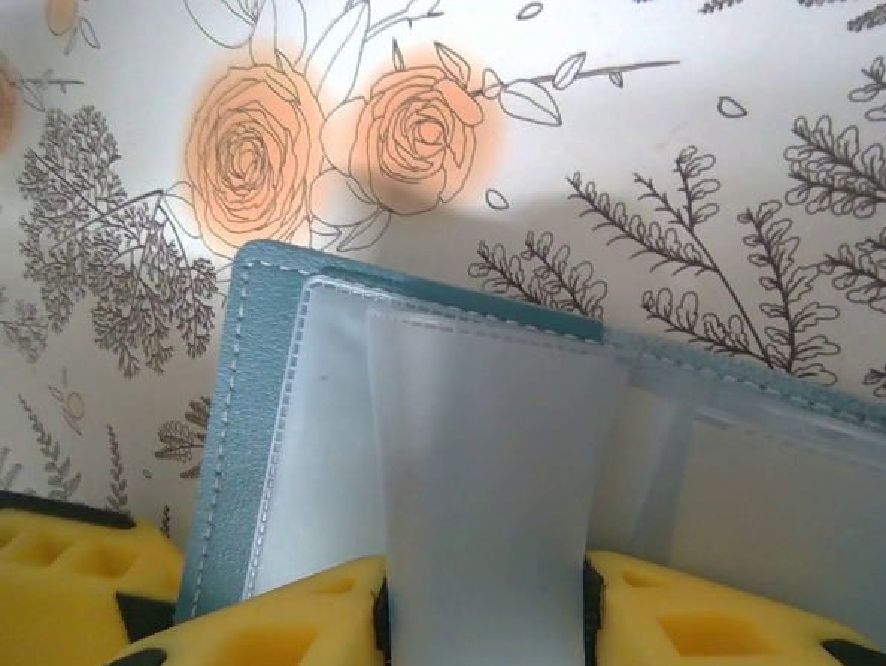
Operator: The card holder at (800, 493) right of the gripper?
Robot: yes
